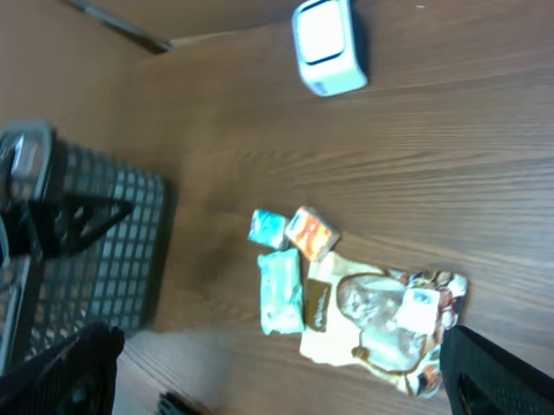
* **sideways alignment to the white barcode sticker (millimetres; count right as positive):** +152
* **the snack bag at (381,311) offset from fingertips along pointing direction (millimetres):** 302
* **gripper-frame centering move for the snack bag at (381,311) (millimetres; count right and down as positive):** [+116, +246]
